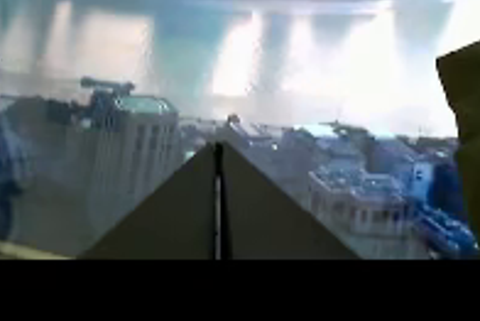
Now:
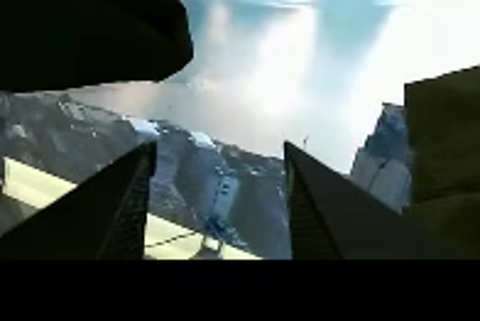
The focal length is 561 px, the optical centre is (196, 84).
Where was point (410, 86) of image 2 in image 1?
[442, 60]
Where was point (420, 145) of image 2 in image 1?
[458, 102]
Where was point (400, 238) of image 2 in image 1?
on the gripper
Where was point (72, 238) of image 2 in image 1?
on the gripper
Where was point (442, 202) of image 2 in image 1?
out of view
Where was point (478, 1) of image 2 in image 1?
out of view
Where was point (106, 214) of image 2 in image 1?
on the gripper
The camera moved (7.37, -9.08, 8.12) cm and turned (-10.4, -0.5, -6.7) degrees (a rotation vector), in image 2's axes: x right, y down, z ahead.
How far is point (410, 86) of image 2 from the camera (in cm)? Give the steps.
Match in image 1: (442, 60)
Lens distortion: small
Corrected for the turn = (442, 60) rotated by (10.4, 0.5, 6.7) degrees = (460, -14)
Disparity in y = -14 - 86 = -100 px
Pixels from centre = -14 - 84 = -98 px
Depth = (focal length × move down - pixels from centre × move ahead) / disparity = (561 × (-9.08) - (-98) × 8.12) / (-100) = (-5093.88 - (-795.76)) / (-100) = -4298.12 / (-100) = 43.0 cm
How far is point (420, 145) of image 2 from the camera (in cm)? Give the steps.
Match in image 1: (458, 102)
Lens distortion: small
Corrected for the turn = (458, 102) rotated by (10.4, 0.5, 6.7) degrees = (468, 31)
Disparity in y = 31 - 145 = -114 px
Pixels from centre = 31 - 84 = -53 px
Depth = (focal length × move down - pixels from centre × move ahead) / disparity = (561 × (-9.08) - (-53) × 8.12) / (-114) = (-5093.88 - (-430.36)) / (-114) = -4663.52 / (-114) = 40.9 cm
